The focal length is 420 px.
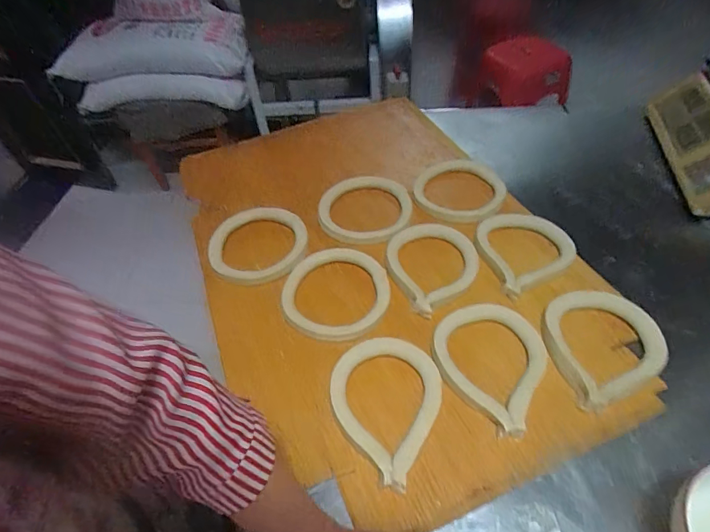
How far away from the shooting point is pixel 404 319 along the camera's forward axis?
585mm

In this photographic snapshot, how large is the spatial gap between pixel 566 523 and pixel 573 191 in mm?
928

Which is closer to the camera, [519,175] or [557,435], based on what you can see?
[557,435]

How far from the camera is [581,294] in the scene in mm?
569

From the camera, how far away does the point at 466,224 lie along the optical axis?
0.706 metres

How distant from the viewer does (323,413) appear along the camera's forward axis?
1.641 feet

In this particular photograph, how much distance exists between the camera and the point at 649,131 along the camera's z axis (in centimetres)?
97.4

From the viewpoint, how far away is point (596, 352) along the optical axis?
21.35 inches

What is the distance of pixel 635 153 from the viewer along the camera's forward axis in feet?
3.360

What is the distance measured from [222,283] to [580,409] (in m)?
0.513

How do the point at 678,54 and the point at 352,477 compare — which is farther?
the point at 678,54

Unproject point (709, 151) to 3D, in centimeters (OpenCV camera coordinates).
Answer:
(62.1, -20.1, 72.7)

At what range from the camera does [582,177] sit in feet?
3.621

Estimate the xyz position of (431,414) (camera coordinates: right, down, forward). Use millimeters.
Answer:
(89, 171, 480)

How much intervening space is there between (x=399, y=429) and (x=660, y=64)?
0.987 metres

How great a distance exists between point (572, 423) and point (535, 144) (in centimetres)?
79.1

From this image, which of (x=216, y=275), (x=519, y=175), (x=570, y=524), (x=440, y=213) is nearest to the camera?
(x=570, y=524)

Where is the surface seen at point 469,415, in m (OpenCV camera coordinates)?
(0.133, 0.173, 0.480)

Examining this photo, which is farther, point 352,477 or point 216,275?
point 216,275

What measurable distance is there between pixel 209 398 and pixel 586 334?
1.588 feet

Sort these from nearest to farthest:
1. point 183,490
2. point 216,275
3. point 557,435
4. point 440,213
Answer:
point 183,490 → point 557,435 → point 216,275 → point 440,213

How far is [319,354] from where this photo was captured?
551 mm

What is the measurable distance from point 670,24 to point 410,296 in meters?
0.799
